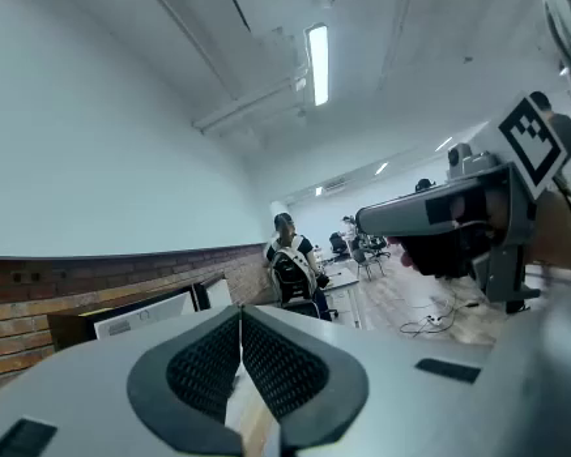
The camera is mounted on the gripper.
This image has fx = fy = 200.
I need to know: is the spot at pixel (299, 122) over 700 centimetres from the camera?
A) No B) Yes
A)
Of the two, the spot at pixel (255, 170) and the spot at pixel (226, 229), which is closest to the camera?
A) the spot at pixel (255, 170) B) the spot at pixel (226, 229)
B)
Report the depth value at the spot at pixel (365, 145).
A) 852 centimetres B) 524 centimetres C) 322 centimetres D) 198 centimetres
C)
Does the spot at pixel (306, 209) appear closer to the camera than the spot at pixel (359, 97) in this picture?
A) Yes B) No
B)
